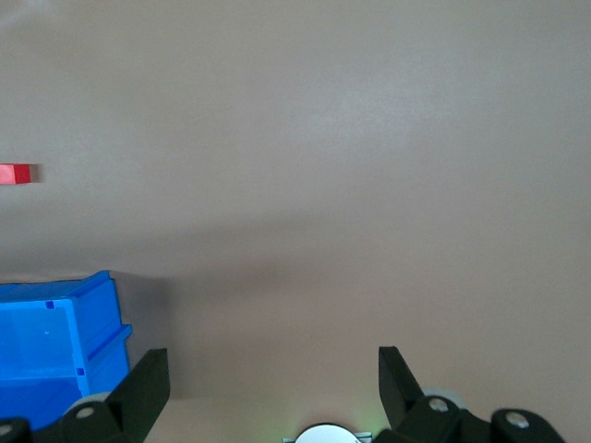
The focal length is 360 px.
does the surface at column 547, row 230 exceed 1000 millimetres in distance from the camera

no

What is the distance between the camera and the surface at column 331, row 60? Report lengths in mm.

600 millimetres

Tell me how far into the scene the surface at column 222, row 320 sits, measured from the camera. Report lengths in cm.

70 centimetres

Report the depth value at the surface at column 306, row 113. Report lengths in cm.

62 centimetres

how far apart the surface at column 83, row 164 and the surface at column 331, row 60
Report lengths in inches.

19 inches

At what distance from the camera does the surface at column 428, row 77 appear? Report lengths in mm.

595 millimetres

